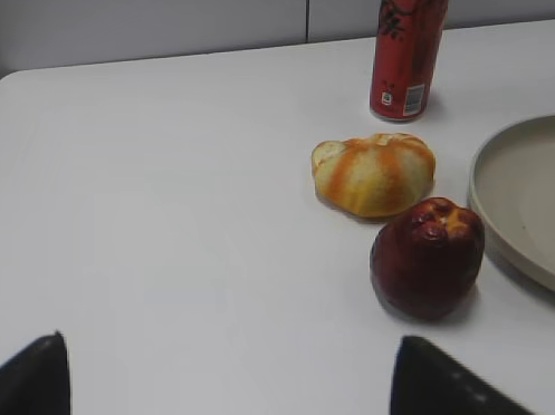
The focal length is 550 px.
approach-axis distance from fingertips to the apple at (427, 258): 8.6 in
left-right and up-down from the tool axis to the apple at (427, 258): 5.1 in right, 2.7 in down
